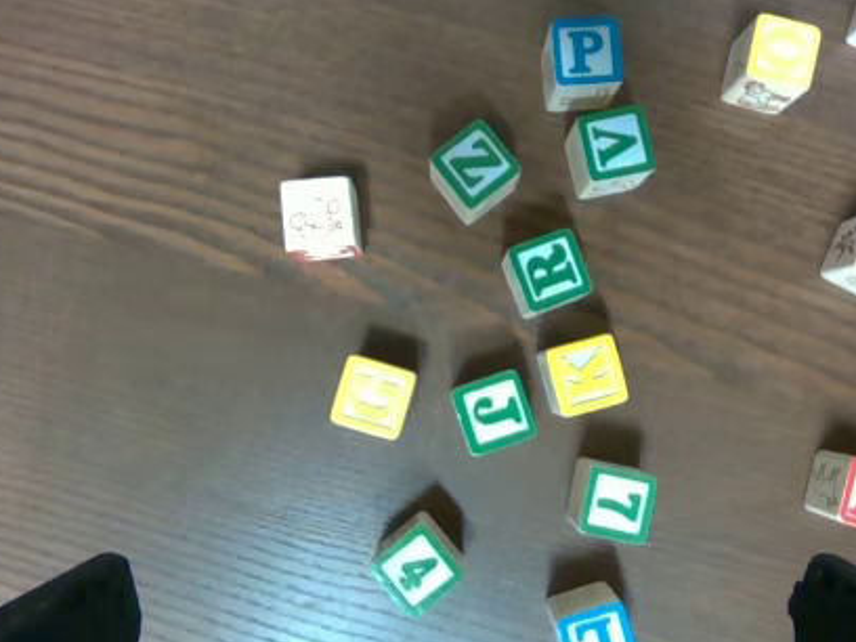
Rotating the image by a half turn, which half holds the cube located at column 588, row 613, left or right?
left
If the gripper is at the image centre, which way, right or left, must it move in the image to get away from the cube located at column 588, row 613?
left
